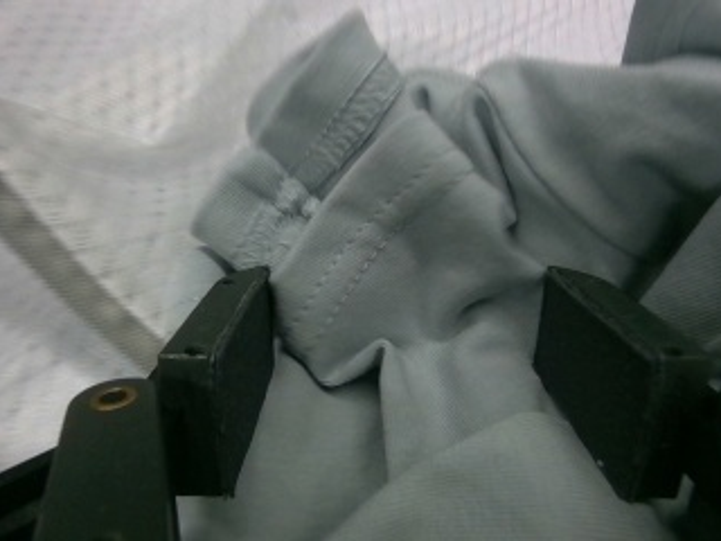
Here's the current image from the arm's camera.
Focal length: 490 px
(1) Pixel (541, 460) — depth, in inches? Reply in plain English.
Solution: Around 2.7 in.
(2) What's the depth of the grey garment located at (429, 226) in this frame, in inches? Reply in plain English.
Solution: About 3.6 in.
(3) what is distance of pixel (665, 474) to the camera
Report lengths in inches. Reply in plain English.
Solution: 2.6 in or so.
